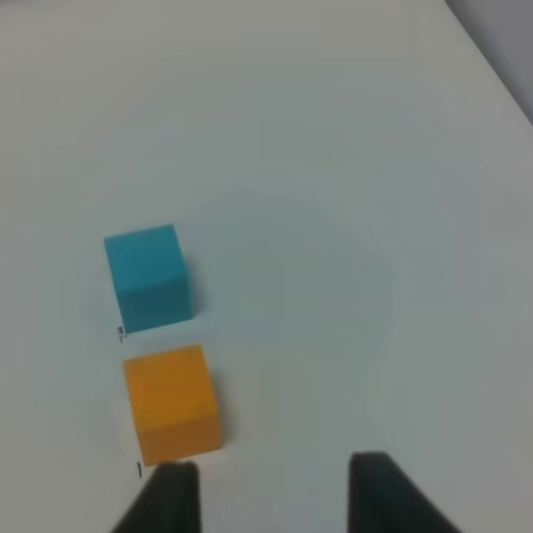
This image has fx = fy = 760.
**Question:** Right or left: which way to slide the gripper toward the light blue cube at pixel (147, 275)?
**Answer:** Left.

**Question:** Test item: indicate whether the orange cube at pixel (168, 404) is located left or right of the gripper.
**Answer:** Left.

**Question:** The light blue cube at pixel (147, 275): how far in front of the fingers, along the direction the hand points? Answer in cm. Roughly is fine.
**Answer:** 29 centimetres.

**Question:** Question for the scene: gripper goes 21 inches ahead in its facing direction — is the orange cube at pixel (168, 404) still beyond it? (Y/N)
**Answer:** N.

